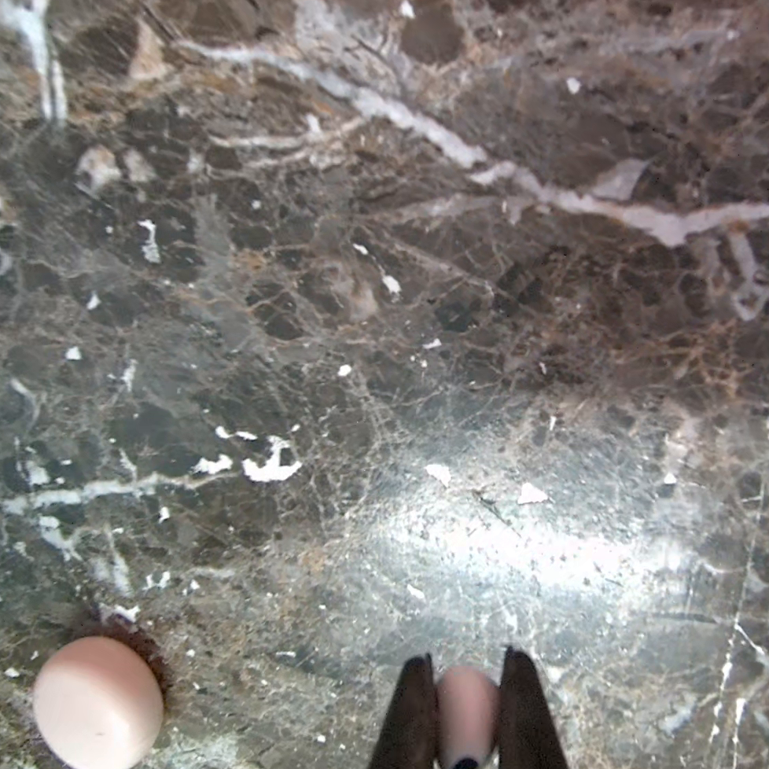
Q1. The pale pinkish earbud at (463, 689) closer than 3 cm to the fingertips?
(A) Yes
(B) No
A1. A

